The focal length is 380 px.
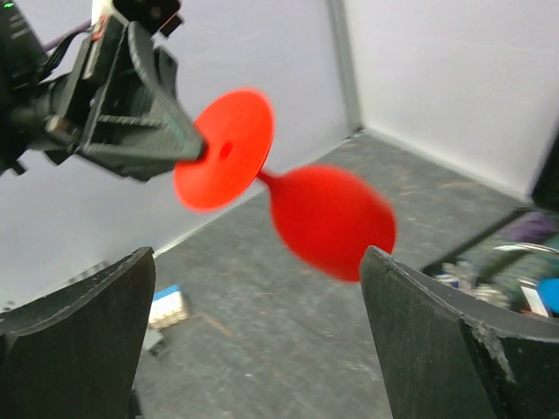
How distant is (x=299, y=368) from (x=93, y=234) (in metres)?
0.539

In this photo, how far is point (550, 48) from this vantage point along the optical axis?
0.537 metres

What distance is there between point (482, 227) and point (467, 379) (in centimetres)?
64.0

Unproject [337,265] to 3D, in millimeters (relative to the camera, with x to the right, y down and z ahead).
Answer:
(41, 40, 268)

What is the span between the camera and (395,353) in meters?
0.113

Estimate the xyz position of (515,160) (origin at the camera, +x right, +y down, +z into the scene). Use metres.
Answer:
(0.407, -0.085, 0.669)

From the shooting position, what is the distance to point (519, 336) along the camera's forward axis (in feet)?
0.213

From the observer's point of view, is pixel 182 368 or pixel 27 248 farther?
pixel 27 248

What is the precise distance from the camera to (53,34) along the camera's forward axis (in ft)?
2.000

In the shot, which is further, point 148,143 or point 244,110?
point 148,143

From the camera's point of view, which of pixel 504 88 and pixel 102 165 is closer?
pixel 102 165

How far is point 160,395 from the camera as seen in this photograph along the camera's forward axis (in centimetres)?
55.5

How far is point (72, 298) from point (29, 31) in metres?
0.276

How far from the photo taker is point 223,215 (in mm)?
858

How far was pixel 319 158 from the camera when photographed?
3.055 feet

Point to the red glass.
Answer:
(329, 218)

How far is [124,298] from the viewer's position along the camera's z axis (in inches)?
4.37

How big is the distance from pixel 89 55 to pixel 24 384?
0.800ft
